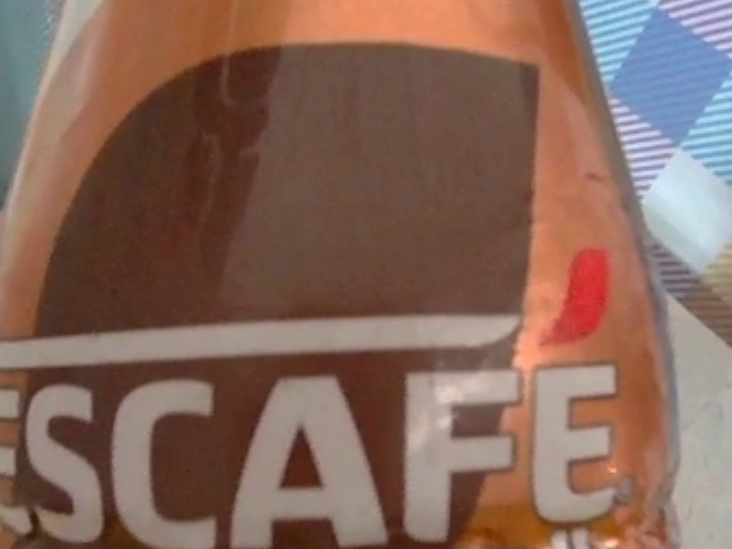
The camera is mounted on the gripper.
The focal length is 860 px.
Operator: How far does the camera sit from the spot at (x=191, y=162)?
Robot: Roughly 5.7cm.
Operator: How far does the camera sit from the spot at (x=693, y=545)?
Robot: Roughly 56.5cm.
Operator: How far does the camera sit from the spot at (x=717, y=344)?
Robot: Roughly 73.2cm.
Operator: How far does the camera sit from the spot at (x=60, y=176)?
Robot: Roughly 6.0cm.
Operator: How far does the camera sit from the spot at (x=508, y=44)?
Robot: Roughly 6.2cm.
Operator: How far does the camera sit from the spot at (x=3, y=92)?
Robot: Roughly 48.2cm.
